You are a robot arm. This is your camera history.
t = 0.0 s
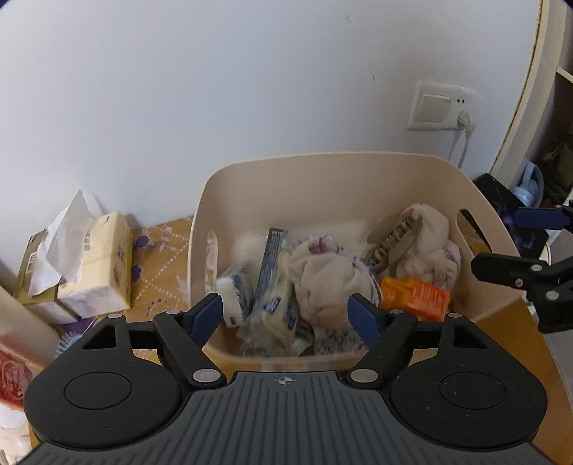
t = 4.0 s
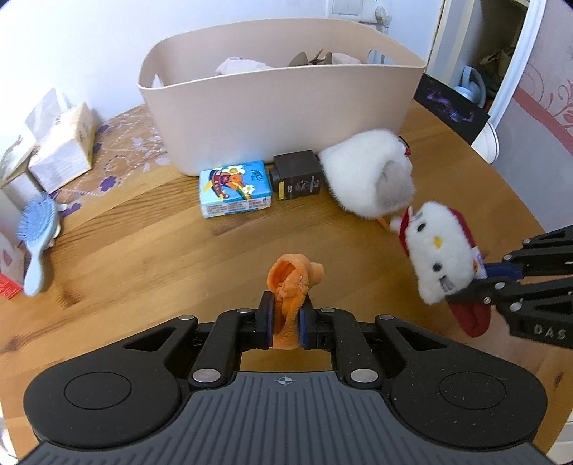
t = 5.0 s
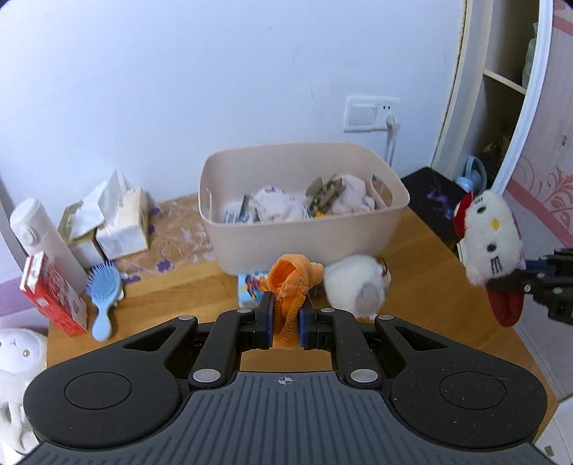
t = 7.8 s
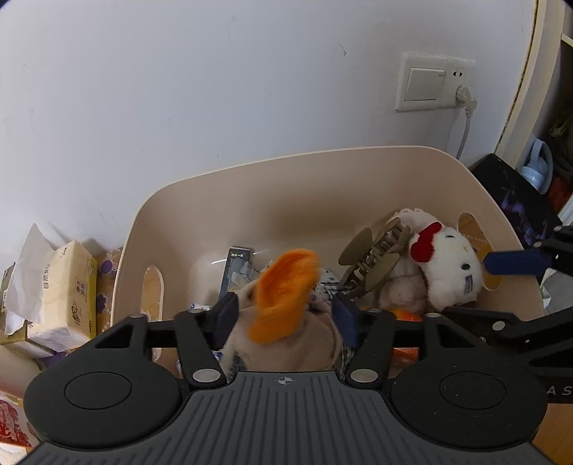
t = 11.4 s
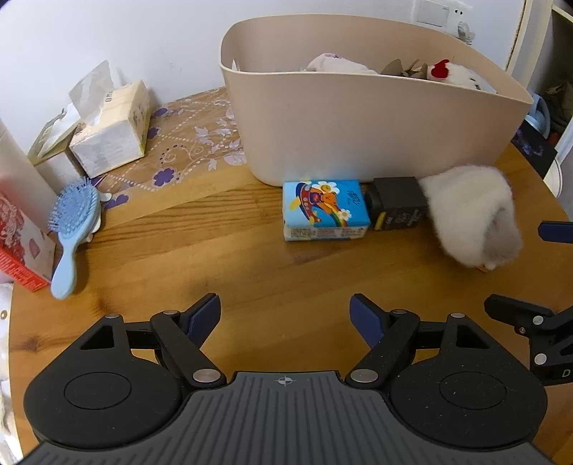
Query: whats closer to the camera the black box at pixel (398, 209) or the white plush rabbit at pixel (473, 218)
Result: It looks like the white plush rabbit is nearer.
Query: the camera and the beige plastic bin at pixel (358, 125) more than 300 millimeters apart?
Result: no
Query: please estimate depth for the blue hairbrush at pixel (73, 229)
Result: Close to 204 millimeters.
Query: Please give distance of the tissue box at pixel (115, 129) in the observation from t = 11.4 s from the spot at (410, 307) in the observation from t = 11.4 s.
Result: Roughly 331 millimeters.
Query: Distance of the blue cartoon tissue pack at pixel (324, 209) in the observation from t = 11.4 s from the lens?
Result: Looks like 200 millimeters.
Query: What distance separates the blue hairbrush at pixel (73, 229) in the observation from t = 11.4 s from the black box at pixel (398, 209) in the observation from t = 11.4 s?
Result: Just about 296 millimeters.
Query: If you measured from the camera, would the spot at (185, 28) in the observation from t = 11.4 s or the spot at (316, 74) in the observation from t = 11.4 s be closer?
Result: The spot at (316, 74) in the observation from t = 11.4 s is in front.
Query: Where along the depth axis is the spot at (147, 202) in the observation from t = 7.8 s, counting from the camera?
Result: The depth is 202 millimeters.
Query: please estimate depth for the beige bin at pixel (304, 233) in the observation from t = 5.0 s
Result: The depth is 326 millimeters.
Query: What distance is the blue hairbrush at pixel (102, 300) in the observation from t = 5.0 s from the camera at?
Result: Its depth is about 326 millimeters.
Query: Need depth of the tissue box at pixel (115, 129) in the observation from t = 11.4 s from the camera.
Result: 233 millimeters from the camera.
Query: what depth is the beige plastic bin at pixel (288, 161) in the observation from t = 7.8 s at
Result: Somewhere near 220 millimeters.
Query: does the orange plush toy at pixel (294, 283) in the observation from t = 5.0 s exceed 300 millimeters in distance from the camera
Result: no
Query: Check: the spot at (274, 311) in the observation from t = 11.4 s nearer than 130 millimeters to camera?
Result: no
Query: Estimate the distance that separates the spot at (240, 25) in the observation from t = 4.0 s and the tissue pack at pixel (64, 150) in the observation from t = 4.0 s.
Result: It comes to 287 millimeters.
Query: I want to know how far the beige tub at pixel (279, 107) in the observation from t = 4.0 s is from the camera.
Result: The camera is 207 millimeters from the beige tub at pixel (279, 107) in the observation from t = 4.0 s.
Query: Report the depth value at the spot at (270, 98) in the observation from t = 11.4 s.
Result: Looks like 148 millimeters.
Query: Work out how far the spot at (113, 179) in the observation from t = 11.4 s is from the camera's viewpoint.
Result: 268 millimeters.
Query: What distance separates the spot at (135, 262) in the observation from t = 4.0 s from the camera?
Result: About 221 millimeters.
